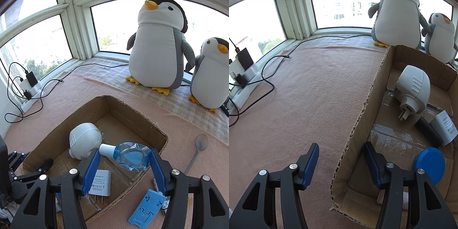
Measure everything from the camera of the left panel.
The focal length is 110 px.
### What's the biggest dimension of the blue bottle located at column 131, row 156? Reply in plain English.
The estimated length of the blue bottle located at column 131, row 156 is 5.2 cm.

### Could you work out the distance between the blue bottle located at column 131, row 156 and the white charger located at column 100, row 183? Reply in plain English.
Between the blue bottle located at column 131, row 156 and the white charger located at column 100, row 183, the distance is 9.7 cm.

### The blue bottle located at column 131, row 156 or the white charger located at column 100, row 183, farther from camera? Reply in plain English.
Of the blue bottle located at column 131, row 156 and the white charger located at column 100, row 183, the one sitting further away is the white charger.

